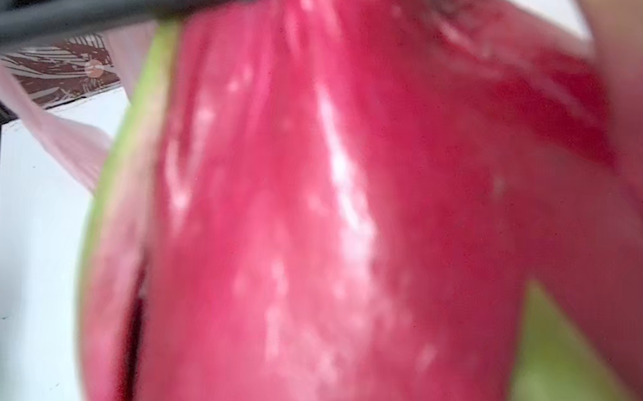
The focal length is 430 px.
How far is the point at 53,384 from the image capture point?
0.357 meters

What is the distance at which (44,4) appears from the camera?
0.051 metres

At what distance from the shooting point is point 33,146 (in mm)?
475

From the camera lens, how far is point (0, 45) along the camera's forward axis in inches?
2.06

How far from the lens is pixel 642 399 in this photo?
0.044 metres
